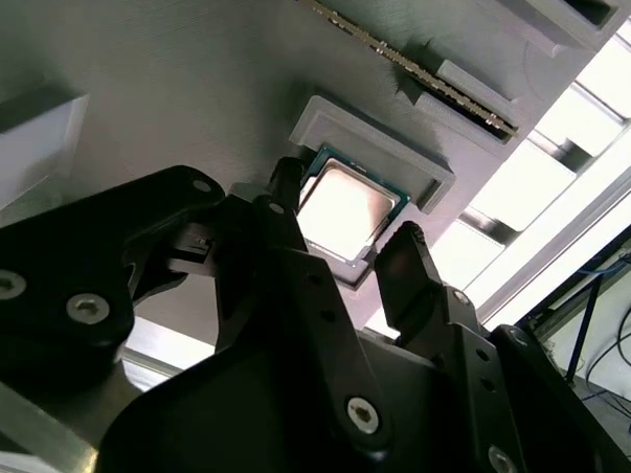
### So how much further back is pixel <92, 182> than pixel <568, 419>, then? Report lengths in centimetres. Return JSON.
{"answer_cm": 7.3}

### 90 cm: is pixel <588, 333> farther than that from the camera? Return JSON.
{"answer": true}

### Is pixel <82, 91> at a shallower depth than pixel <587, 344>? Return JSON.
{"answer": true}

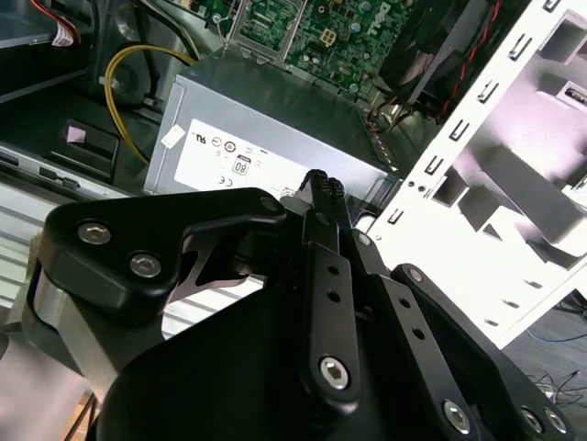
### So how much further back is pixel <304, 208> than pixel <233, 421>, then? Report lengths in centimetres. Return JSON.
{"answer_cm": 7.8}

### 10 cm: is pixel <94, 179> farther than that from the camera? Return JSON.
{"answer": true}

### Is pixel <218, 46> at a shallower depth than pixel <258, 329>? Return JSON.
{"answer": false}

